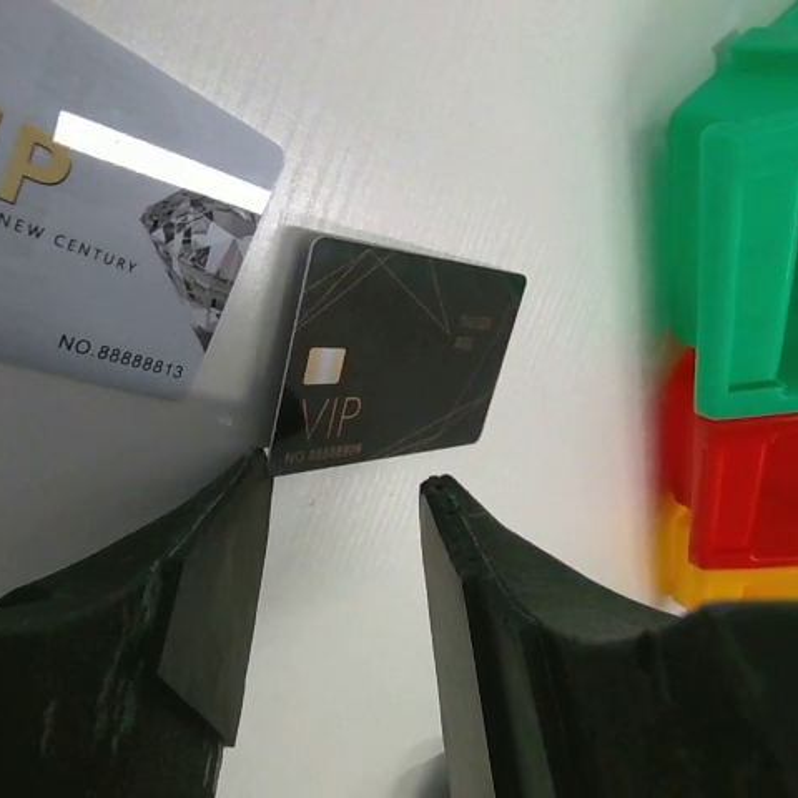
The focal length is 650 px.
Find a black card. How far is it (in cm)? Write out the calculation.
Position in the image: (401, 336)
Edges: (380, 457), (419, 255)
Size in pixels = √((419 − 380)² + (457 − 255)²) = 206 px
Real size ≈ 5.5 cm
Distance from the camera = focal length × real size / size in pixels = 650 × 5.5 / 206 = 17.4 cm
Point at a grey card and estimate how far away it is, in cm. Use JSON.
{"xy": [47, 208], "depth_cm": 10.3}
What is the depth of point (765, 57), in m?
0.199
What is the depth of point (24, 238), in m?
0.102
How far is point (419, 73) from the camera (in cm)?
14.0
